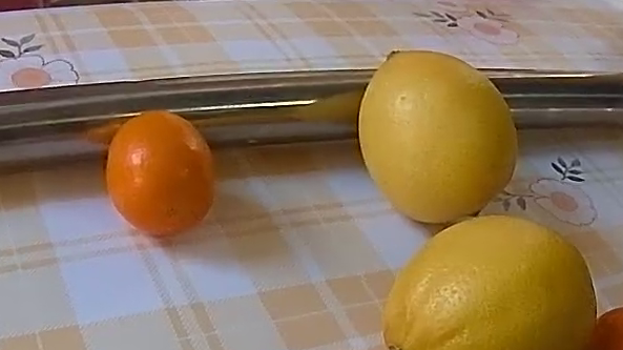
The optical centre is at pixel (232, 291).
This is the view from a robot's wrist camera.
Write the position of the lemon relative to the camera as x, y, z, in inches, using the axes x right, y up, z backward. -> [2.9, 1.9, -9.8]
